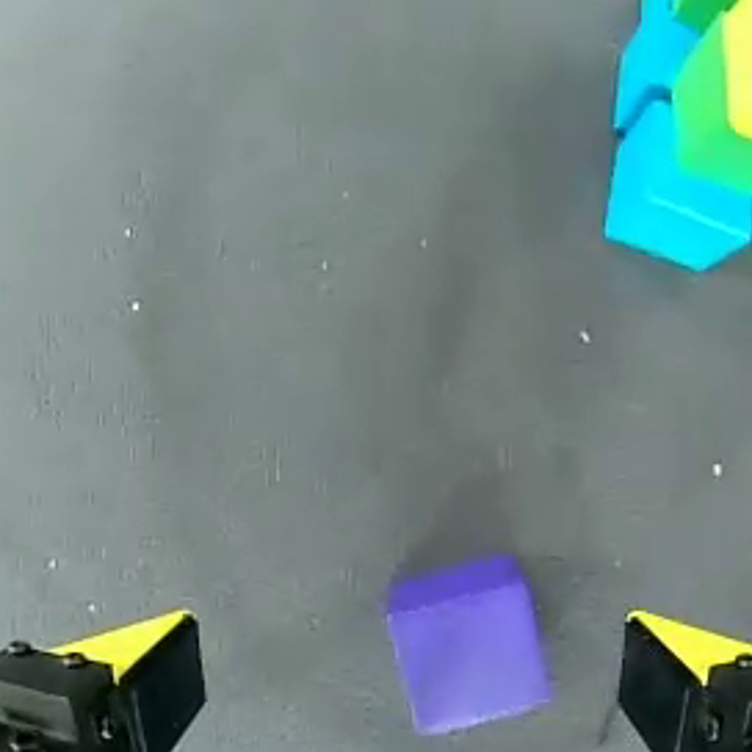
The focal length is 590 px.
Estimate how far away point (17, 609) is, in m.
0.143
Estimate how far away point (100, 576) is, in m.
0.144
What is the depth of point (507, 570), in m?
0.128
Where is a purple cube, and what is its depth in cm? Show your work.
Location: (465, 645)
Edges: (396, 662), (539, 627)
Span in pixels = sqrt((539 - 396)^2 + (662 - 627)^2) = 147 px
Real span: about 3.0 cm
Depth = focal length * real span / span in pixels = 590 * 3.0 / 147 = 12.0 cm
